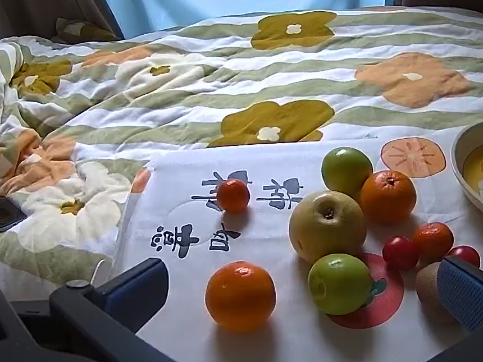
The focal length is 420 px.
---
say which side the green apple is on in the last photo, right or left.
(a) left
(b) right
b
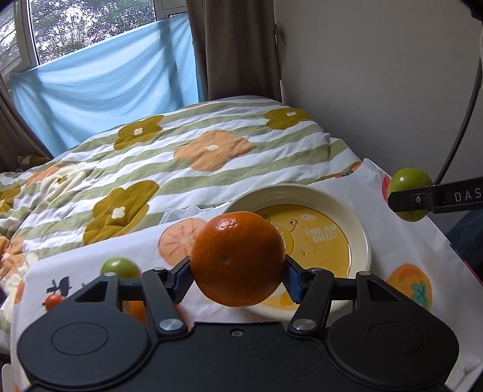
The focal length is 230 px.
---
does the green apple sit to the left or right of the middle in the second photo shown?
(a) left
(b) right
b
